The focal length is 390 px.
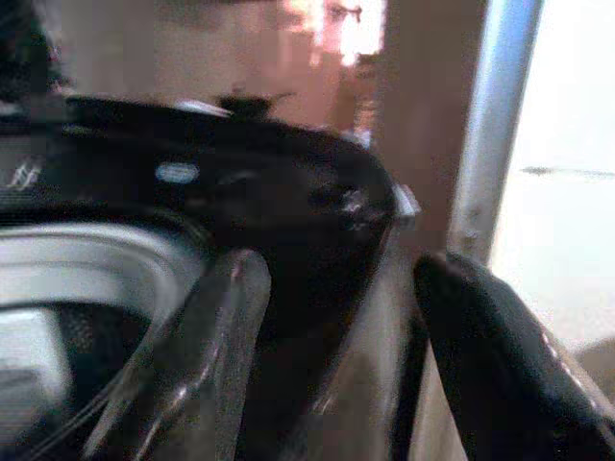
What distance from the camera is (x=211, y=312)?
0.230 feet

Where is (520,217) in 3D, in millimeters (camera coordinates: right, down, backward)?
(200, -14, -369)

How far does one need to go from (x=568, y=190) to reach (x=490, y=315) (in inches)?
13.71

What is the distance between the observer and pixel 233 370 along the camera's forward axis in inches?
2.79

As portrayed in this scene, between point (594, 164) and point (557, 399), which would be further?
point (594, 164)

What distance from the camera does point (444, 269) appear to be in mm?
88

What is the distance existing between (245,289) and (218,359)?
0.068ft

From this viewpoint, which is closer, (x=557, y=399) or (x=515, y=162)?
(x=557, y=399)

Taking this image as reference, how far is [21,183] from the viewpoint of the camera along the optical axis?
41.2 centimetres

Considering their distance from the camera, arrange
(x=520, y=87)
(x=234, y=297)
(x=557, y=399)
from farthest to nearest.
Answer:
(x=520, y=87) > (x=234, y=297) > (x=557, y=399)

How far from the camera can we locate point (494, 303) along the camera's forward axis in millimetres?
71

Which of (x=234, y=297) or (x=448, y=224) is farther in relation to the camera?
(x=448, y=224)

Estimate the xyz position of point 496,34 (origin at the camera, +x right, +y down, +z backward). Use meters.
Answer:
(0.153, -0.163, -0.316)

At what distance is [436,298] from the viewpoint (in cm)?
9.0

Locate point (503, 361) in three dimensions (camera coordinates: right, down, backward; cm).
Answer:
(3.1, 2.1, -6.3)

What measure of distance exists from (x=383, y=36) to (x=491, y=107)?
0.21m

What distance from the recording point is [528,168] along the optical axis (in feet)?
1.15

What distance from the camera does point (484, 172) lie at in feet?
1.17

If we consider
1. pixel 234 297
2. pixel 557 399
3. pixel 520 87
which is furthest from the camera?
pixel 520 87

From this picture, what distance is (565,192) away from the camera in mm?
350
